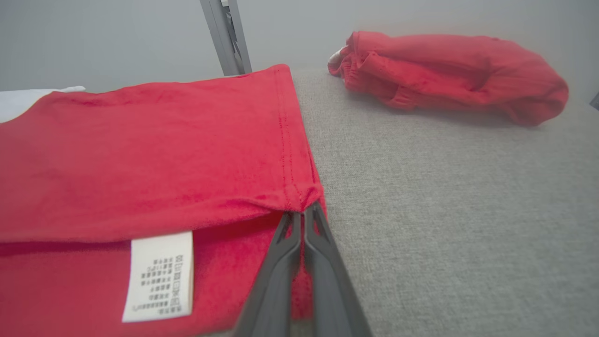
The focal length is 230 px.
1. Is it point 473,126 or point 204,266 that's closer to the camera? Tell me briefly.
Looks like point 204,266.
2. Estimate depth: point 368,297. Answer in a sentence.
I'd say 3.7 inches.
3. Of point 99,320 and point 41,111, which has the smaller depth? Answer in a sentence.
Point 99,320 is nearer.
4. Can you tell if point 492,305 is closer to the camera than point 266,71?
Yep.
